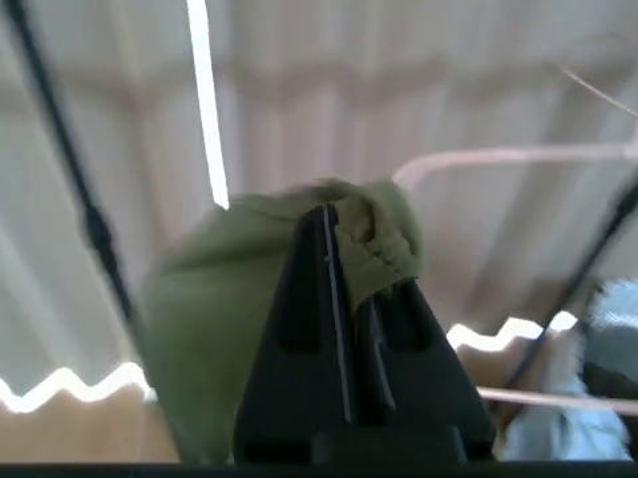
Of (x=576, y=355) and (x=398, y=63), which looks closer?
(x=398, y=63)

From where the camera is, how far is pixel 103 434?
108.9 cm

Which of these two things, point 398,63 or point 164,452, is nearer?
point 398,63

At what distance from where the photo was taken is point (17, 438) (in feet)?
3.50

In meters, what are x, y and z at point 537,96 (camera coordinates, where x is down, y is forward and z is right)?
(-0.252, 0.763, 0.384)

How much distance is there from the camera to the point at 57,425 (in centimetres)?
109.7

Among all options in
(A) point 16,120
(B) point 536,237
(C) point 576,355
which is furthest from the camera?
(B) point 536,237

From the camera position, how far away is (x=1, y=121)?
2.123ft

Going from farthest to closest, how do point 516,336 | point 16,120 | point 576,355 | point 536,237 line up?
point 516,336, point 536,237, point 576,355, point 16,120

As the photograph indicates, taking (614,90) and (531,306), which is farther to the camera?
(531,306)

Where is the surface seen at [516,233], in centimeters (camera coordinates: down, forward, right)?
(-1.5, 100.7, 45.6)

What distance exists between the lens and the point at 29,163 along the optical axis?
703mm

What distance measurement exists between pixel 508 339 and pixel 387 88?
0.95 metres

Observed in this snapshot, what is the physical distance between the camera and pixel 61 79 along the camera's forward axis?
0.61 m

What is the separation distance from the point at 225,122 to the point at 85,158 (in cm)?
23.6

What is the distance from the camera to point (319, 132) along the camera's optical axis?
2.395 feet

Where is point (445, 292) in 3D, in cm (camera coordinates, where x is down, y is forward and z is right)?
(13.8, 113.0, 33.0)

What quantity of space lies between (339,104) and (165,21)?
0.28 metres

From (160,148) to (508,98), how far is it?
613 mm

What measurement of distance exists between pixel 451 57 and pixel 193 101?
1.348 ft

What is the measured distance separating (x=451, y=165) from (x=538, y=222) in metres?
0.31

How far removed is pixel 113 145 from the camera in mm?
710

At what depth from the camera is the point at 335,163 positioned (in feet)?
2.56
